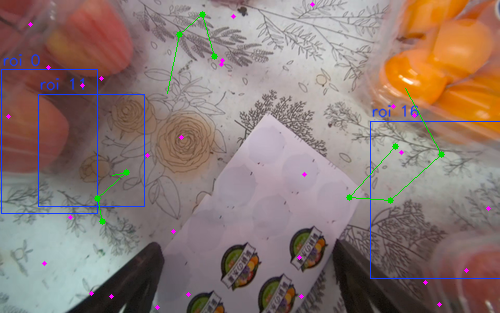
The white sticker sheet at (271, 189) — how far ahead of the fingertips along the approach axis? approximately 2.4 cm
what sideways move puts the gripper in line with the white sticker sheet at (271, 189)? 1.4 cm right
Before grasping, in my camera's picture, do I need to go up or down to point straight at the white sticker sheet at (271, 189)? up
